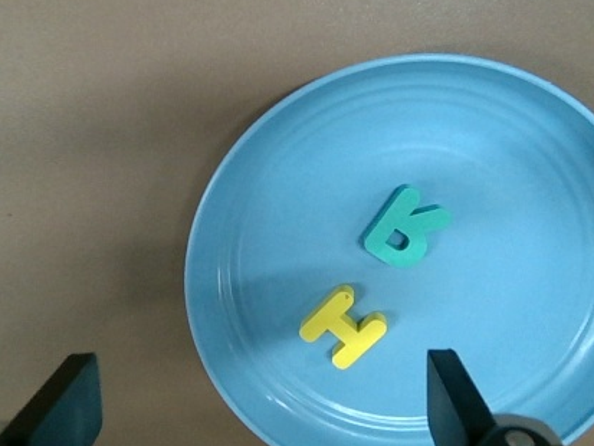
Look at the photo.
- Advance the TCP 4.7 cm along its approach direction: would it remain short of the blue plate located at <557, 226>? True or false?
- True.
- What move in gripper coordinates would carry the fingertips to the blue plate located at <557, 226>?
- Right 12.3 cm, up 2.0 cm, forward 7.9 cm.
